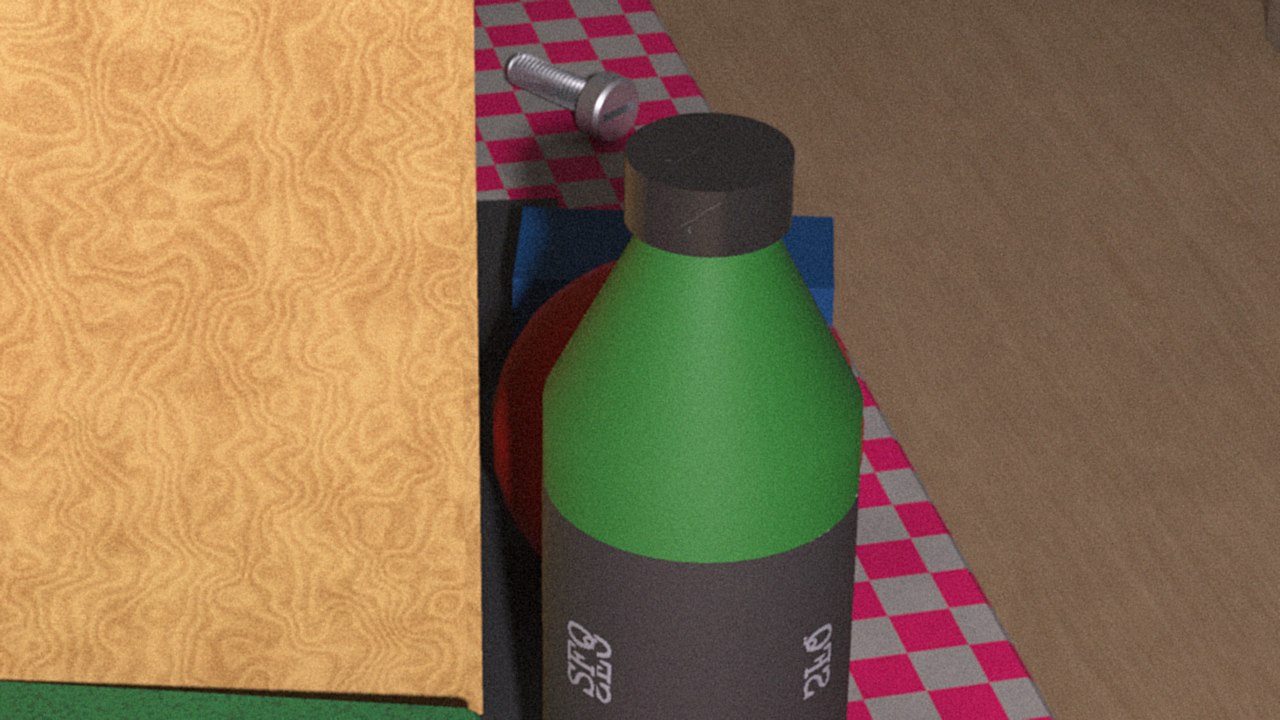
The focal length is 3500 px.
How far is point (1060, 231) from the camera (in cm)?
221.8
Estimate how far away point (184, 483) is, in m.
0.705
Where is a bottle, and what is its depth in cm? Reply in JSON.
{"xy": [701, 454], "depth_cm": 61.6}
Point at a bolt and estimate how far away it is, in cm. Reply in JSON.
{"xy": [590, 99], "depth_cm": 96.7}
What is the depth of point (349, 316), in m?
0.690
